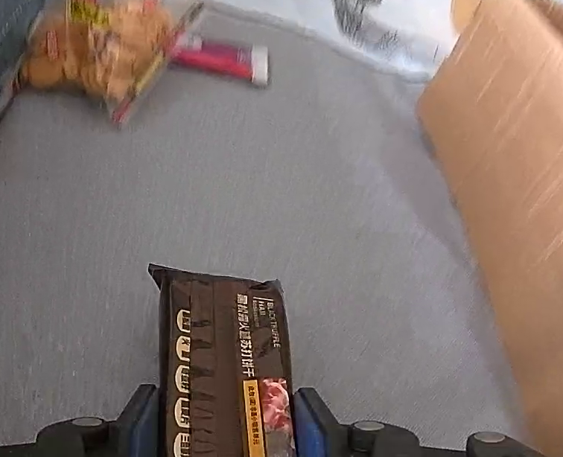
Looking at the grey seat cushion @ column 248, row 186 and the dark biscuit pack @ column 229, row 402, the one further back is the grey seat cushion.
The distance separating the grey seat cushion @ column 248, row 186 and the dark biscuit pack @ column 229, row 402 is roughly 17cm.
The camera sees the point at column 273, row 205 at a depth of 29cm.
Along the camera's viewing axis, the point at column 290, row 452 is 13cm out.
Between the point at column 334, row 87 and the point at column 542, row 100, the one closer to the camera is the point at column 542, row 100.
